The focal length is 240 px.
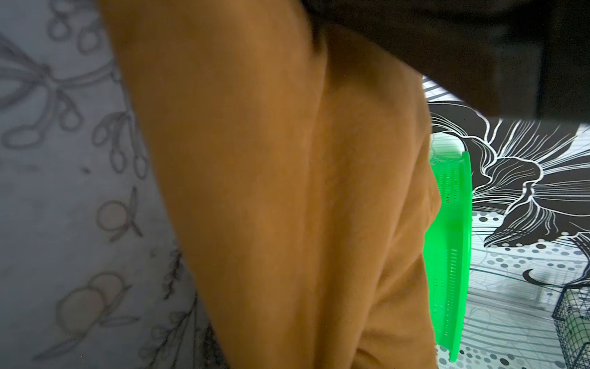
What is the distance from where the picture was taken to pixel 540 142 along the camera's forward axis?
1.491ft

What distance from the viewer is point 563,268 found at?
0.546m

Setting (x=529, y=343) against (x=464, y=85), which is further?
(x=529, y=343)

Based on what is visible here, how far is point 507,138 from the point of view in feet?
1.551

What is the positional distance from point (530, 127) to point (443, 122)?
0.135 meters

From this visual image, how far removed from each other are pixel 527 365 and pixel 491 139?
0.491m

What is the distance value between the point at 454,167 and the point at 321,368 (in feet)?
1.586

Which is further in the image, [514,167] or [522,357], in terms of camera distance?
[522,357]

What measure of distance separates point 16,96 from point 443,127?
59.4 centimetres

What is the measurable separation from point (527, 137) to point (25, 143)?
25.21 inches

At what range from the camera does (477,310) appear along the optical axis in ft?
2.133

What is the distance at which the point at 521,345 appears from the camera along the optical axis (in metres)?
0.572

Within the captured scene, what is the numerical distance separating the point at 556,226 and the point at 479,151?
0.728 feet

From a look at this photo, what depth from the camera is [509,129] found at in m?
0.463

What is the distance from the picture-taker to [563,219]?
0.501 metres

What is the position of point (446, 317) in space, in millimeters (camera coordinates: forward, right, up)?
(431, 274, -225)

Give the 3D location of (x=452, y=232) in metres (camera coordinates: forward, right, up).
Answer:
(0.363, 0.236, -0.068)

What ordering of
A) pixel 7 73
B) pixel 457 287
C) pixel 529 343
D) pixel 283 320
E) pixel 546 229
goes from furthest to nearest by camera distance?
pixel 529 343
pixel 546 229
pixel 457 287
pixel 283 320
pixel 7 73

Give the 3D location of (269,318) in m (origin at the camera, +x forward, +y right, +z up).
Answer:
(0.063, -0.007, -0.034)

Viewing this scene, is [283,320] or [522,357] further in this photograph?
[522,357]

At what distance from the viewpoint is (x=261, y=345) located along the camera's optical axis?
61 millimetres

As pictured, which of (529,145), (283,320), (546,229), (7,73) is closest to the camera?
(7,73)

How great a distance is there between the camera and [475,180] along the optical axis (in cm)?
53.2
